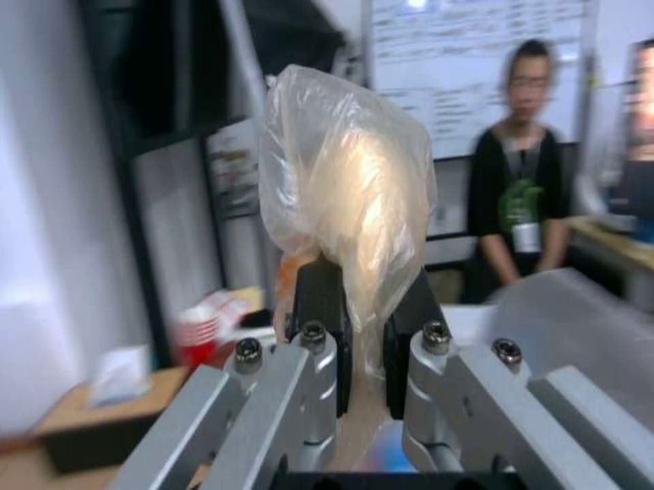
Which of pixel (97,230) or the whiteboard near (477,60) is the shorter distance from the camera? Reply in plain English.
Of pixel (97,230) and the whiteboard near (477,60), the shallower in depth is pixel (97,230).

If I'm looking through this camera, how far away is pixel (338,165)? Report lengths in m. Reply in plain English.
The distance between the lens and pixel (338,165) is 0.12 meters.

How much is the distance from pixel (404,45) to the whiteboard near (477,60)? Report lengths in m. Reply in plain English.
The actual distance between pixel (404,45) and the whiteboard near (477,60) is close to 0.51 meters.

